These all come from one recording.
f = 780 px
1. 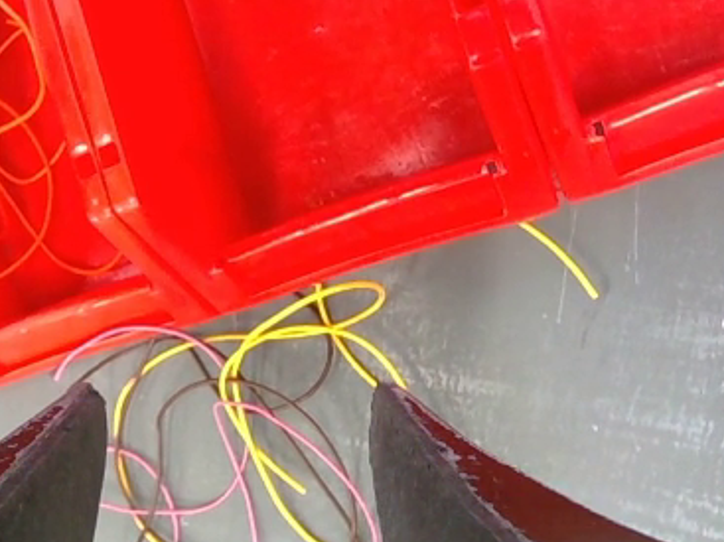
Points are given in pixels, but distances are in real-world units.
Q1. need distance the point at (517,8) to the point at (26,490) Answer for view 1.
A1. 0.157 m

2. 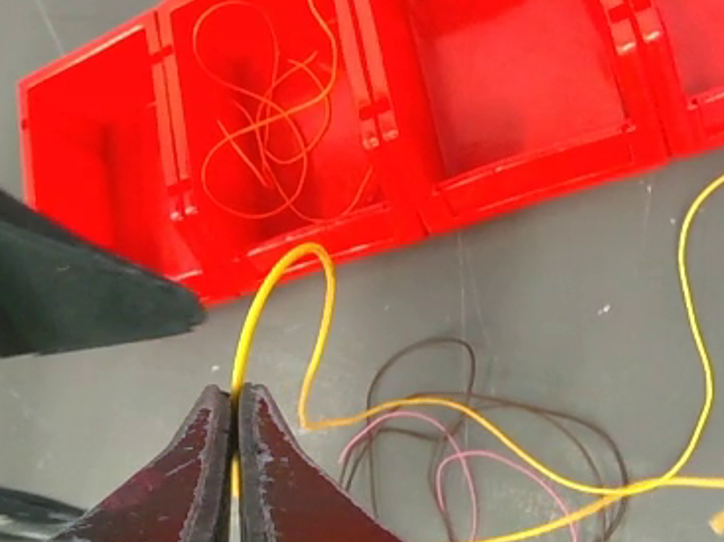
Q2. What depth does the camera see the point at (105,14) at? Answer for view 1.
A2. 0.239 m

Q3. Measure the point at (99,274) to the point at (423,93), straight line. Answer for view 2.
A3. 0.289 m

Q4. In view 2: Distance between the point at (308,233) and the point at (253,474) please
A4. 0.346 m

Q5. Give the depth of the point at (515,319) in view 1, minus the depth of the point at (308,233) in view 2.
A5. -0.160 m

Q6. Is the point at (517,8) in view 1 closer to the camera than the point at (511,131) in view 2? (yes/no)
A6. yes

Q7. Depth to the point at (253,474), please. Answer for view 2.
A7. 0.096 m

